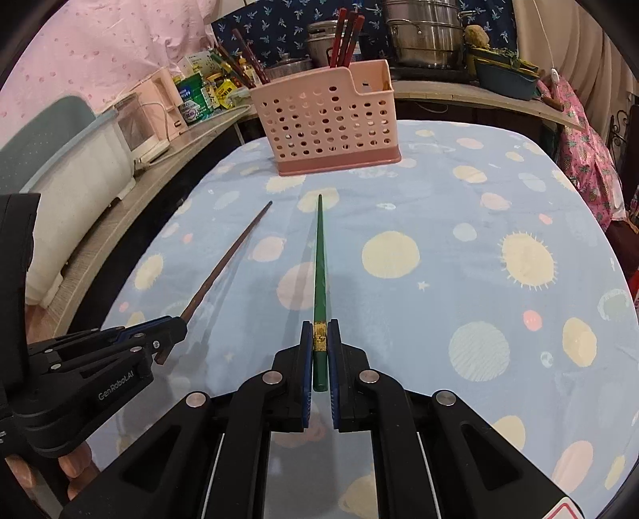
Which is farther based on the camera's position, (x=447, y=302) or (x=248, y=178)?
(x=248, y=178)

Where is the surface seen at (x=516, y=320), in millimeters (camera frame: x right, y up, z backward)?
(151, -40, -144)

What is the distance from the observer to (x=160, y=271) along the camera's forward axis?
283 millimetres

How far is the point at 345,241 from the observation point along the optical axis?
23.6cm

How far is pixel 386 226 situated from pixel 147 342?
0.222 metres

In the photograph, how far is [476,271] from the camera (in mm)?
181

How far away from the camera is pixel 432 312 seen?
0.560 feet

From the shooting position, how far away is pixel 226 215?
1.052 feet

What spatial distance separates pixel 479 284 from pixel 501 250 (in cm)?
4.8

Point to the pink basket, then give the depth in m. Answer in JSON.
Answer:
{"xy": [326, 119], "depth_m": 0.281}

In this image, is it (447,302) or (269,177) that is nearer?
(447,302)

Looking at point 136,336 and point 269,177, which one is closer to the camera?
point 136,336

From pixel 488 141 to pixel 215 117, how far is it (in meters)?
0.717

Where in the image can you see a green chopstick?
(319,260)

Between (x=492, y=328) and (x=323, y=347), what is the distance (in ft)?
0.429

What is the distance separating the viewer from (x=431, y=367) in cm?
14.6

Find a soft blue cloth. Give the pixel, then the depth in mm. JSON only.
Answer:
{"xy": [459, 248], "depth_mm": 199}

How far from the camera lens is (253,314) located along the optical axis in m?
0.208

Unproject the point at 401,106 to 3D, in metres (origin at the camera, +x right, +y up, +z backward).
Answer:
(0.229, 0.463, -0.573)

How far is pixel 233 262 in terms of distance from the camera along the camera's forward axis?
0.839 feet
